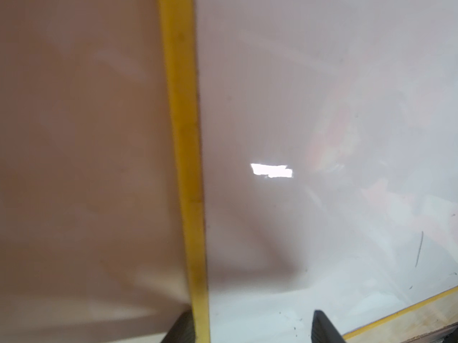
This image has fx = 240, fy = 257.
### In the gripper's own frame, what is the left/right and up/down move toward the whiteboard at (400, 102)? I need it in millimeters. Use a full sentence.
To face the whiteboard head-on, the hand should translate 41 millimeters to the right and 77 millimeters up.

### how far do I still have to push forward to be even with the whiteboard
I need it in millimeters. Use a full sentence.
For the fingertips to be even with the whiteboard, the arm must advance 8 millimeters.

